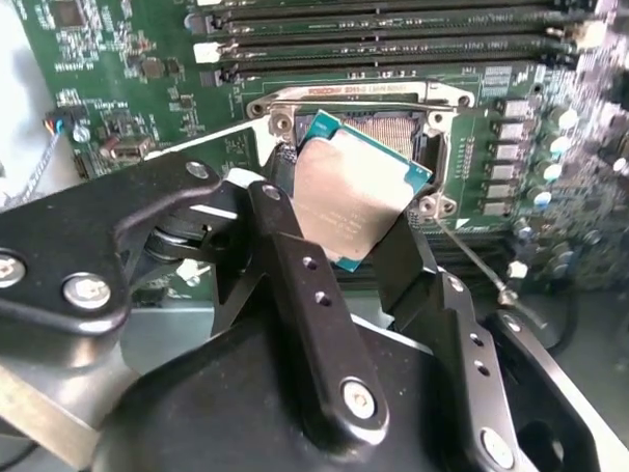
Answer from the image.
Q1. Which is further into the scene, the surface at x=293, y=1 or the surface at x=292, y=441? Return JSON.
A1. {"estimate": "surface at x=293, y=1"}

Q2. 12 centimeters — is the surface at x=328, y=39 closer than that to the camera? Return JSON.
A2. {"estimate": false}

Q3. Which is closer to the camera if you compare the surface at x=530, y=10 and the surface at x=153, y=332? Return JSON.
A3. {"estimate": "surface at x=530, y=10"}

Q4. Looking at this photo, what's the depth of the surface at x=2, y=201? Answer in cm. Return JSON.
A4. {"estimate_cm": 23.0}

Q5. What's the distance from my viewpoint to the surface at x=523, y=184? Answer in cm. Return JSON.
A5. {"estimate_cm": 20.8}

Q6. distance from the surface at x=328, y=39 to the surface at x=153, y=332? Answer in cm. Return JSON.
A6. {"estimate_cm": 18.7}

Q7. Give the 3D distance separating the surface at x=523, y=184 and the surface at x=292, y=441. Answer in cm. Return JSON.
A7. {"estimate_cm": 19.2}

